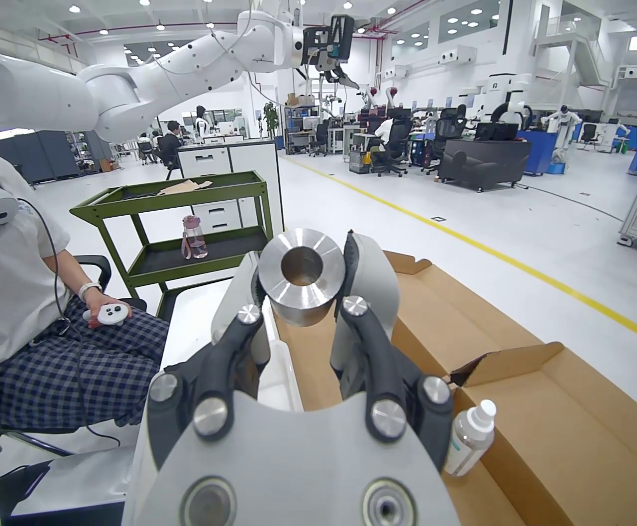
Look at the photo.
The point at (423, 265) sits 0.66 m from the camera.
Checking the point at (198, 129) against the point at (512, 243), the one with less depth is the point at (512, 243).
In the comparison between the point at (258, 14) and the point at (516, 139), the closer to the camera is the point at (258, 14).
From the lens, the point at (418, 347) is about 0.38 m away.
The camera is separated from the point at (467, 32) by 4.83 m.
